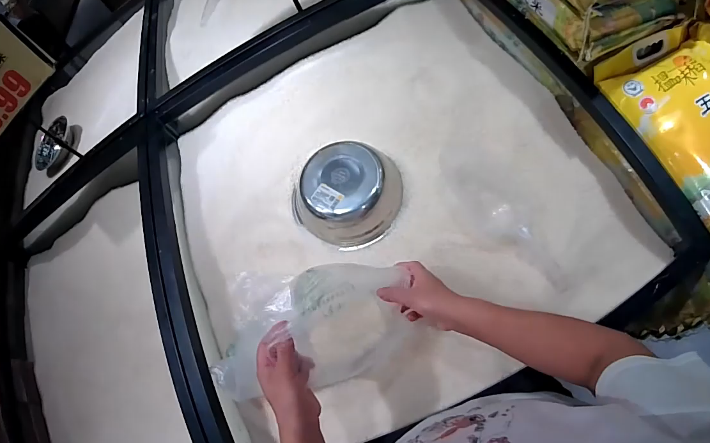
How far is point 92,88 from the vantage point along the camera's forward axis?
117.6 cm

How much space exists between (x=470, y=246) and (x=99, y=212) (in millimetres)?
975

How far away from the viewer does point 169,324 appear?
1.962 feet

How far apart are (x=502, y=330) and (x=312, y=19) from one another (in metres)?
0.69

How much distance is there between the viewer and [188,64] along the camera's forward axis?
3.052 feet

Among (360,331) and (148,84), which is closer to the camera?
(360,331)

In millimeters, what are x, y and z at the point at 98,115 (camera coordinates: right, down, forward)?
(-880, -326, 1101)

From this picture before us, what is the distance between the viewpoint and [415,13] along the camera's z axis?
792mm

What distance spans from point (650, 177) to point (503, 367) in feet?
1.18

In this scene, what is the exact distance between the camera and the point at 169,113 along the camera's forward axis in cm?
79.7

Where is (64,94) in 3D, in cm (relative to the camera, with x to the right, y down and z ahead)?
(-122.2, -47.3, 124.7)

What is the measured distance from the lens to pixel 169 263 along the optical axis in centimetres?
64.8

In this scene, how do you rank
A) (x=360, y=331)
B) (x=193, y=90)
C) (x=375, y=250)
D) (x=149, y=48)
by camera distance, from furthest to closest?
(x=149, y=48), (x=193, y=90), (x=375, y=250), (x=360, y=331)

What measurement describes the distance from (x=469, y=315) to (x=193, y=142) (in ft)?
2.34

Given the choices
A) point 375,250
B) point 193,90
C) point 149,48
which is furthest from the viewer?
point 149,48

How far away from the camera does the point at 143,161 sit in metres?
0.75

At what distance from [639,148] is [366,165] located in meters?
0.45

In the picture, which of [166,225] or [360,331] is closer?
[360,331]

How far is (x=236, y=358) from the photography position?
1.905 feet

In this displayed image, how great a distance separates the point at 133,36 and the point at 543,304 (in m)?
1.55

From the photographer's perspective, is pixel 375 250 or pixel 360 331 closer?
pixel 360 331

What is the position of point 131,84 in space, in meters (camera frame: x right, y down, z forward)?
(-0.751, -0.427, 1.101)

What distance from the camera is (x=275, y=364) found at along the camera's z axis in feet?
1.39
